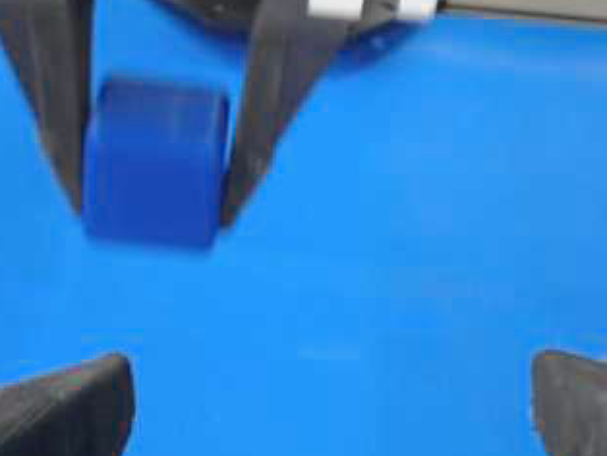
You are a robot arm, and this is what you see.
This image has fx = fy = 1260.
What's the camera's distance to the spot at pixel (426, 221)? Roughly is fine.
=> Approximately 62 centimeters
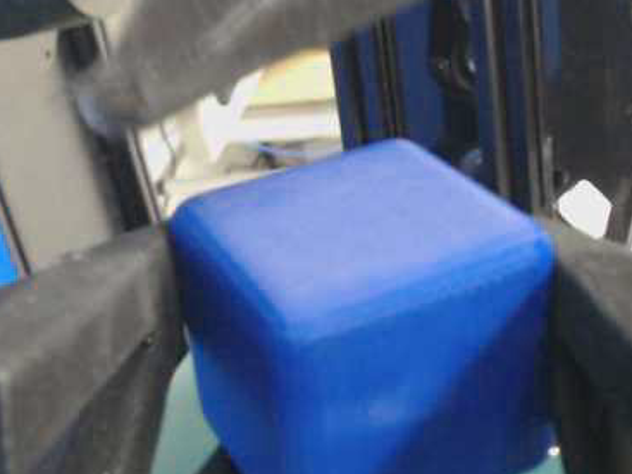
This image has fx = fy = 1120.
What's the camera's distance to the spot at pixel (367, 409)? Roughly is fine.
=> Approximately 13 centimeters
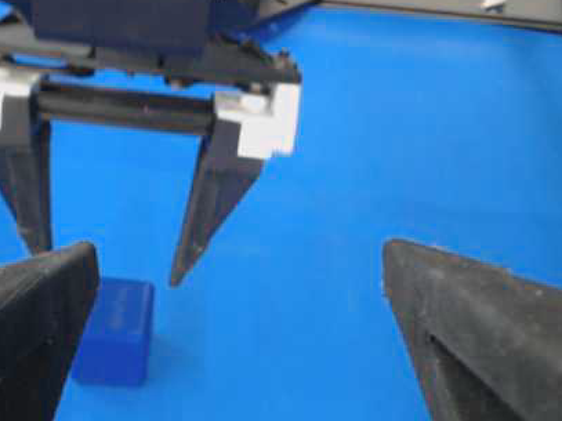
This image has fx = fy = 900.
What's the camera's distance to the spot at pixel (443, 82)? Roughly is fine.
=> Approximately 72 centimeters
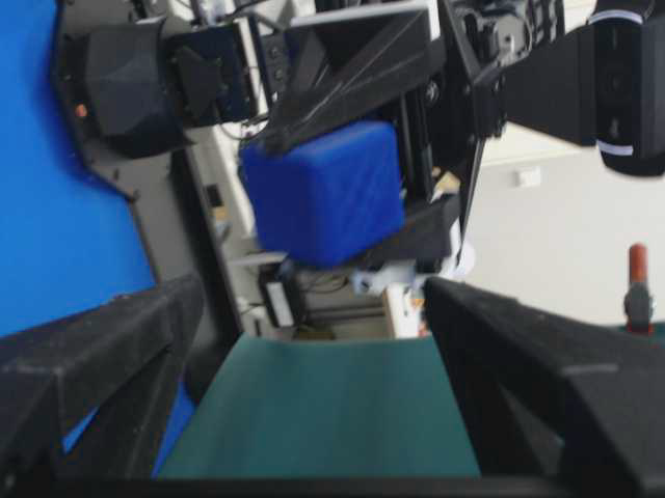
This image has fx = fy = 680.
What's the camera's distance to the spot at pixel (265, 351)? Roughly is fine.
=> Approximately 91 centimeters
